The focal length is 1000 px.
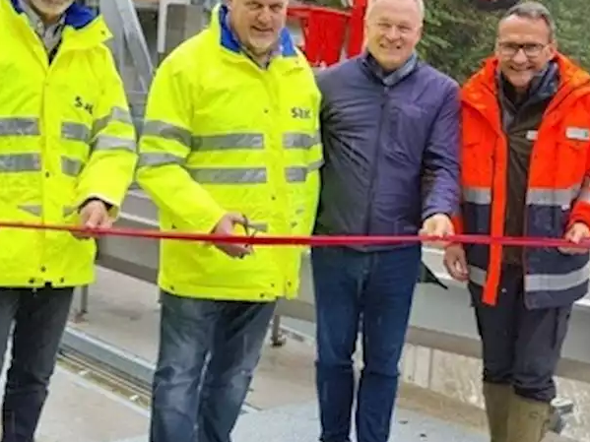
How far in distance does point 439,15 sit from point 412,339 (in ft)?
45.3

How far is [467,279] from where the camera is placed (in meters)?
3.20

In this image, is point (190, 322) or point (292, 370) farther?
point (292, 370)

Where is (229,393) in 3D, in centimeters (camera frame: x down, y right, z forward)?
(53, -20, 310)

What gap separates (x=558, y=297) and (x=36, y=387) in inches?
61.3

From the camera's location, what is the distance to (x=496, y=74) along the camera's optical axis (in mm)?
3165

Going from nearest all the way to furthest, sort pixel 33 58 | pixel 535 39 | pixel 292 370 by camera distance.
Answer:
pixel 33 58, pixel 535 39, pixel 292 370

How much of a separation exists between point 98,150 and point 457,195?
1.11 metres

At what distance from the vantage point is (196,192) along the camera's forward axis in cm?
275

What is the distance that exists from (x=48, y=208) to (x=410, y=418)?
2147 millimetres

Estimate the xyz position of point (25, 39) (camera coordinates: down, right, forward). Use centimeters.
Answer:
(-46, -69, 253)

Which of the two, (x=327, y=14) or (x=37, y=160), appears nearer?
(x=37, y=160)

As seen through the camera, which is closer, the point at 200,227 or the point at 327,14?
the point at 200,227

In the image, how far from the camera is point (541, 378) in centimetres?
316

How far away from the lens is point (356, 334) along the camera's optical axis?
324 centimetres

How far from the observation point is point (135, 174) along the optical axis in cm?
285

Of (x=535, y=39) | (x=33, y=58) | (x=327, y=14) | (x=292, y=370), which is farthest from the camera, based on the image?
(x=327, y=14)

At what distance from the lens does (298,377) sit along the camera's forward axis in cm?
518

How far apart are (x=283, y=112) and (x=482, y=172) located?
678 mm

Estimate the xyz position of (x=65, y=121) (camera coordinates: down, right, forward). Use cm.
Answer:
(-26, -60, 259)

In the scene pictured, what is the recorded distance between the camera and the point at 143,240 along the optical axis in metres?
5.43

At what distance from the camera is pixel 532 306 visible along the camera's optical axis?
3.05m

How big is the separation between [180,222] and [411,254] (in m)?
0.79
